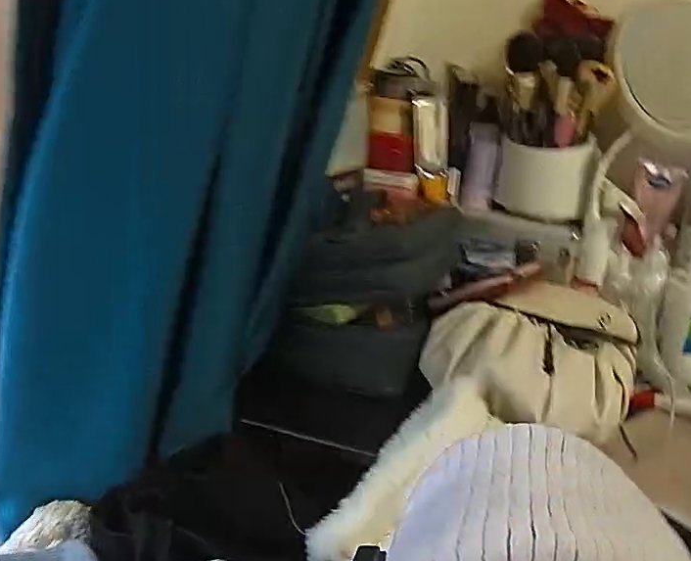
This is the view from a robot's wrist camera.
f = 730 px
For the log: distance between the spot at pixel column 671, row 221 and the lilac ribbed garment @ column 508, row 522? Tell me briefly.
Somewhere around 36.2 in.

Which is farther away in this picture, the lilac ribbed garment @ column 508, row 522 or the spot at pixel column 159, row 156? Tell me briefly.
The spot at pixel column 159, row 156, I'd say.

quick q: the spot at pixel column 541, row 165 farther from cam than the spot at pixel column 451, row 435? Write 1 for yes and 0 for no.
1

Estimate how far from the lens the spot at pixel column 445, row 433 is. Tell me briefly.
About 23.3 in.

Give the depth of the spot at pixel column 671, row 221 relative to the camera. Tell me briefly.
The depth is 36.0 in.

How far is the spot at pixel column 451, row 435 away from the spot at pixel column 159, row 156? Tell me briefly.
Estimated: 12.7 in.

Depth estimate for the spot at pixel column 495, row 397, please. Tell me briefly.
Its depth is about 25.0 in.

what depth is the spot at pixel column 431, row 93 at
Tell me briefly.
Approximately 36.1 in.

